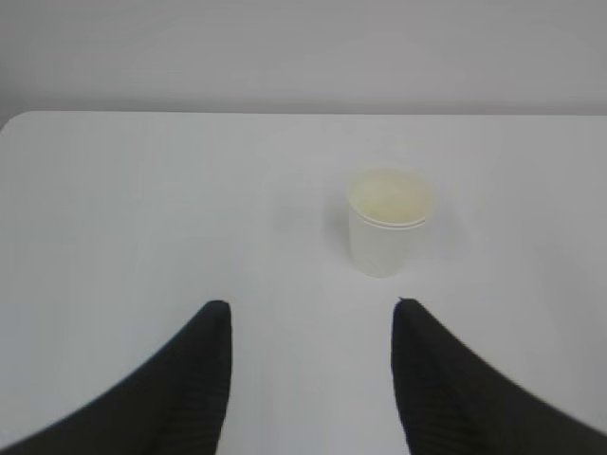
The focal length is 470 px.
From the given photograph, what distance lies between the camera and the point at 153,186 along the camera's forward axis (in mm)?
502

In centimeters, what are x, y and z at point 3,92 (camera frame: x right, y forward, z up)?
(-38.1, 59.7, 15.2)

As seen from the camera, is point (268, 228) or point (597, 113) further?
point (597, 113)

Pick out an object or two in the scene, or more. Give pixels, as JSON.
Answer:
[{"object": "paper cup", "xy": [388, 221]}]

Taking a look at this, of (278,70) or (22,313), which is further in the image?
(278,70)

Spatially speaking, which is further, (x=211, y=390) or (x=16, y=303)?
(x=16, y=303)

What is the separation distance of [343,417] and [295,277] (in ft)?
0.423

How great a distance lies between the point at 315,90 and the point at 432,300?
31.3 centimetres

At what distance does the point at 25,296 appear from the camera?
41.0 centimetres

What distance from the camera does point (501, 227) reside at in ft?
1.551

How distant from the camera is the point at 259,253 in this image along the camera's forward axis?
447 millimetres

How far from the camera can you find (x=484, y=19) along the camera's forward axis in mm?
526

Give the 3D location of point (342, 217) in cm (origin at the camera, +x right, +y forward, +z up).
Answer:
(4.0, 47.9, -0.6)

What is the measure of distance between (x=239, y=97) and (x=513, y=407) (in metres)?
0.573

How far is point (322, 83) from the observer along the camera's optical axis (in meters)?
0.591

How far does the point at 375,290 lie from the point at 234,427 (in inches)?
6.46

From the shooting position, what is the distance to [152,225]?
0.465 m

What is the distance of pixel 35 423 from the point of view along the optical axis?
340 millimetres
